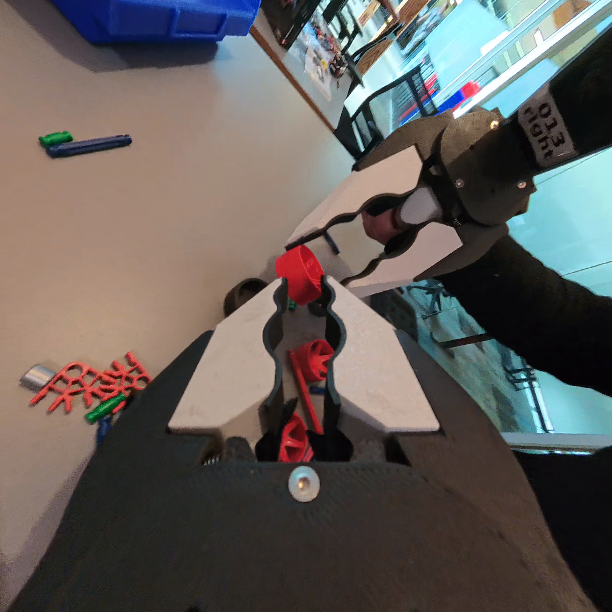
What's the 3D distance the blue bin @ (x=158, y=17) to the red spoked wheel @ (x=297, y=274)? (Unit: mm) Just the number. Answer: 244
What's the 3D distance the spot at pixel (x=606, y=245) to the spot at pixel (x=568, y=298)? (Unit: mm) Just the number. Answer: 3258
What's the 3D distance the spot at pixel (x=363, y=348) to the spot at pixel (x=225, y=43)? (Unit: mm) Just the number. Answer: 443
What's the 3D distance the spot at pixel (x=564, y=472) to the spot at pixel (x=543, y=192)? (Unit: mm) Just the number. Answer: 3746
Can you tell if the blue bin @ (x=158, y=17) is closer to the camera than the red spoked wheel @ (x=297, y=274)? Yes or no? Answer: No.
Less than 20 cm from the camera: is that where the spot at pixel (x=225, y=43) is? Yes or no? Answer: No.
